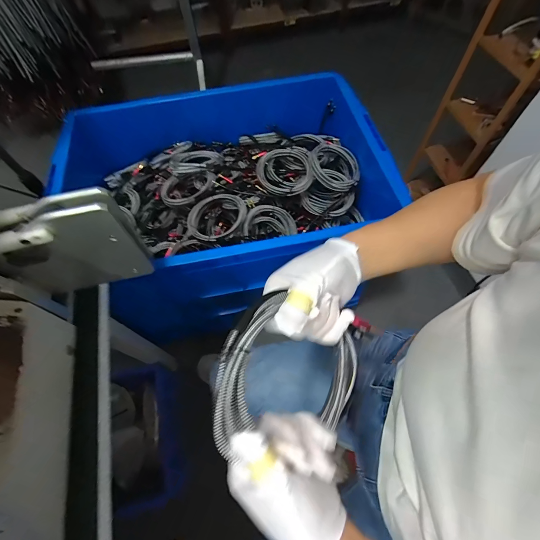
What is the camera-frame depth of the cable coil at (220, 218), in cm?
71.4
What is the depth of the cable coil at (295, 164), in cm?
79.0
